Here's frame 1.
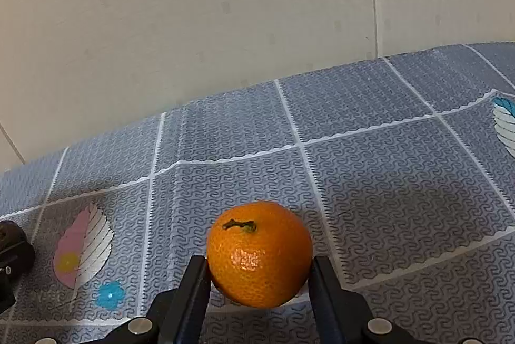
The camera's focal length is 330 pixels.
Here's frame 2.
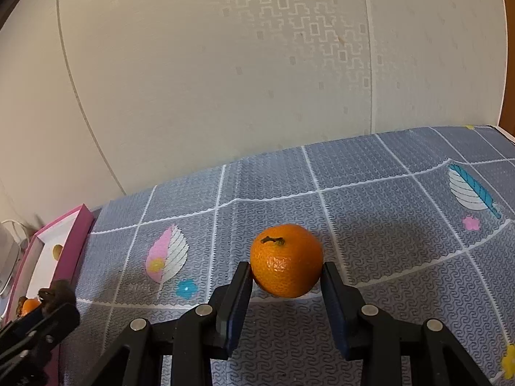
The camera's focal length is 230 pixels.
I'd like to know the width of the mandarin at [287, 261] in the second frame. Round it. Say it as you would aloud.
Four centimetres

